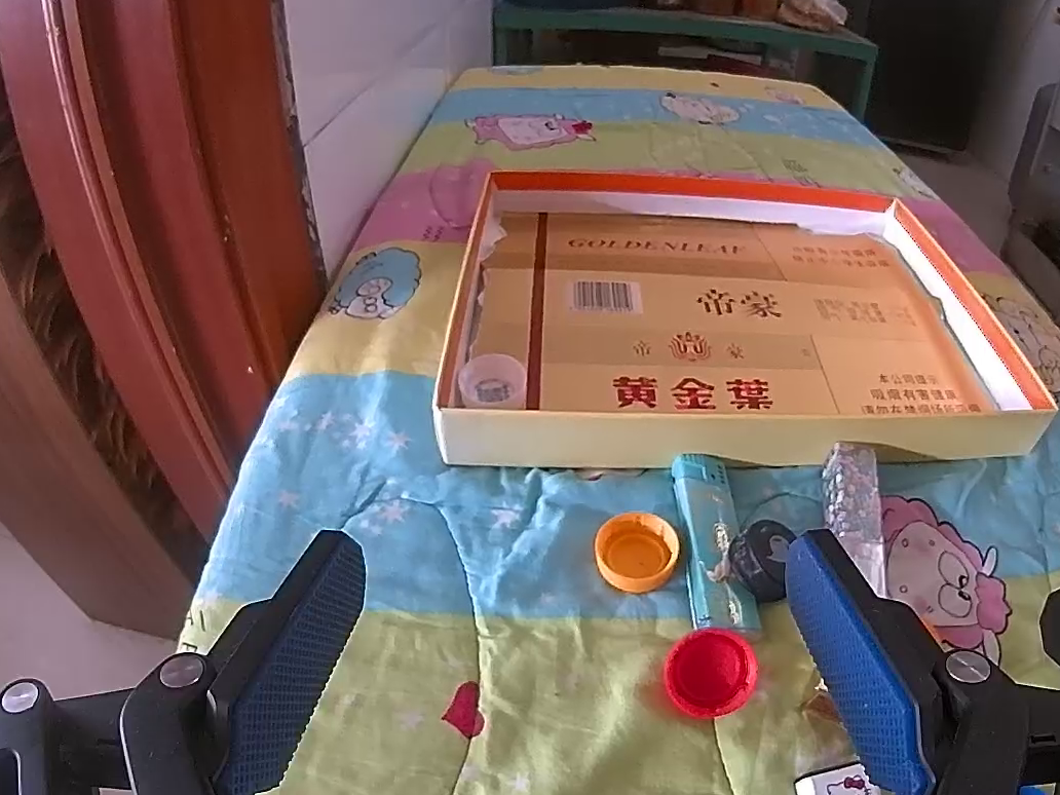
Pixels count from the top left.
<question>Which of the two, the orange cap near (634, 545) or the shallow orange-rimmed box tray near (810, 318), is further from the camera? Answer in a sentence.</question>
<answer>For the orange cap near (634, 545) versus the shallow orange-rimmed box tray near (810, 318), the deeper object is the shallow orange-rimmed box tray.</answer>
<question>Tell me how wide the orange cap near (634, 545) is. Give it in millimeters. Answer in a sentence.</question>
<answer>The true width of the orange cap near (634, 545) is 31 millimeters.</answer>
